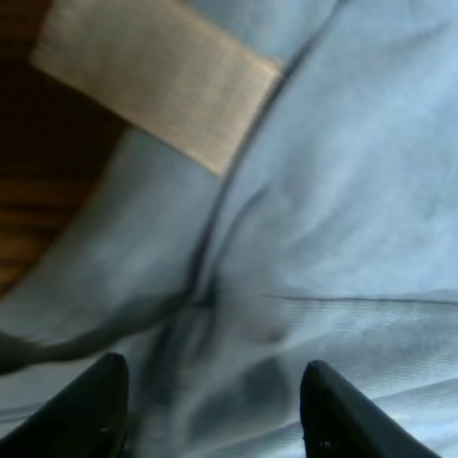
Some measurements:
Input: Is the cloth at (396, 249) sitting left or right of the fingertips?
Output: right
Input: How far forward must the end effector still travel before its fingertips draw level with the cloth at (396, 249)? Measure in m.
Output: 0.033
